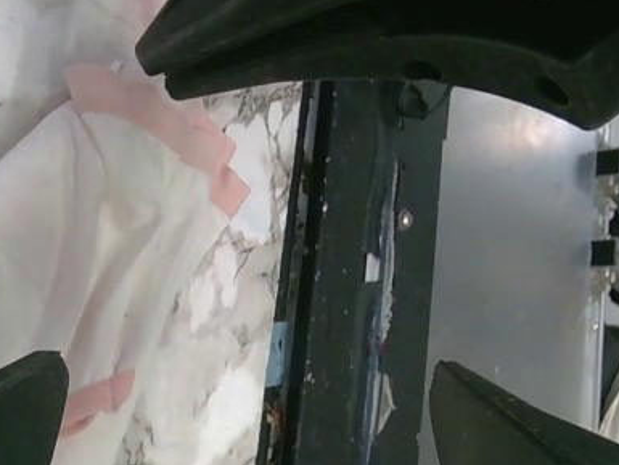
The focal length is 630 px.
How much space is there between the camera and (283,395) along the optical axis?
31.0 centimetres

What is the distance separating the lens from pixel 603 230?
2.597 ft

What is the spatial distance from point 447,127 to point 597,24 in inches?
13.34

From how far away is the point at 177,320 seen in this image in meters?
0.247

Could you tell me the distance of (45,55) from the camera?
0.210m

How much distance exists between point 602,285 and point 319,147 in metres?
0.559

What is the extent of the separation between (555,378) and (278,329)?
42.0 centimetres

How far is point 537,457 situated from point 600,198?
0.765m

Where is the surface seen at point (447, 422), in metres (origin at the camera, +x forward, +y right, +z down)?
(0.132, 0.029, 0.040)

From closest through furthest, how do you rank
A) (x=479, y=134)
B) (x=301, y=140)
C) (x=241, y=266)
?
(x=241, y=266)
(x=301, y=140)
(x=479, y=134)

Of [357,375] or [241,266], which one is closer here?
[241,266]

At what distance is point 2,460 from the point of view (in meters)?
0.108

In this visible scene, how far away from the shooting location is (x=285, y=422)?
1.015 ft

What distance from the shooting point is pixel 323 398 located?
12.74 inches

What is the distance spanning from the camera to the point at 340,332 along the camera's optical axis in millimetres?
339

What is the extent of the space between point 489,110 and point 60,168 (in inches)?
15.39

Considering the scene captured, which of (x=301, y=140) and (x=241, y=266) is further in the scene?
(x=301, y=140)

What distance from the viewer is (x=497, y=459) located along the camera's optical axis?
10.3 cm

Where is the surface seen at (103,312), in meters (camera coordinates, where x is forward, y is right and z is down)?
(0.216, -0.073, 0.028)

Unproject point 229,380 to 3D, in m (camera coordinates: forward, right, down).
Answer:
(0.268, -0.035, 0.064)

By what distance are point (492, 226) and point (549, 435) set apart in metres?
0.430

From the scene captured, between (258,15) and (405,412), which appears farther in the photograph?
(405,412)

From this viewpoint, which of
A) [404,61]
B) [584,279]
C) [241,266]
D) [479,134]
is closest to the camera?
[404,61]
